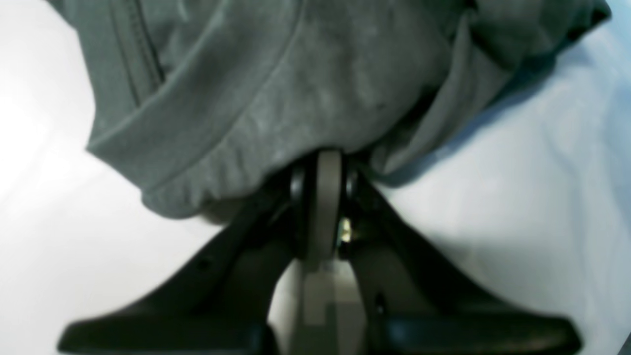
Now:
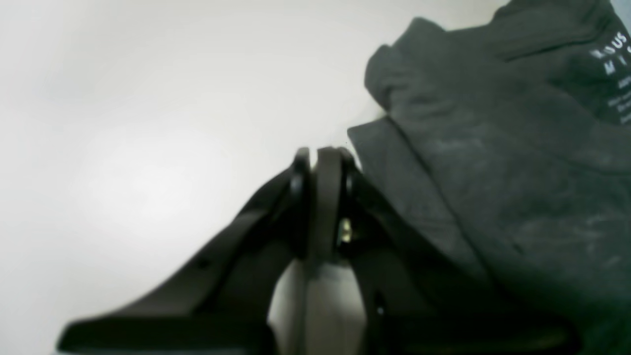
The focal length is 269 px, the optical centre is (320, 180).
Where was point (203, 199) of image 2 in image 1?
[27, 101]
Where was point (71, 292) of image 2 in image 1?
out of view
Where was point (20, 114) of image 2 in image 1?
out of view
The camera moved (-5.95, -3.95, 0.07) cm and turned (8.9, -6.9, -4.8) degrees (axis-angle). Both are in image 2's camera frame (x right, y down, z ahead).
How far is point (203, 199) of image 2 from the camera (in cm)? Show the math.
Match in image 1: (27, 101)
Lens distortion: too large to triangulate
Estimated depth ≈ 15.0 cm
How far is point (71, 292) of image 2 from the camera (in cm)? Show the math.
Match in image 1: out of view, so can't triangulate
Estimated depth ≈ 13.8 cm
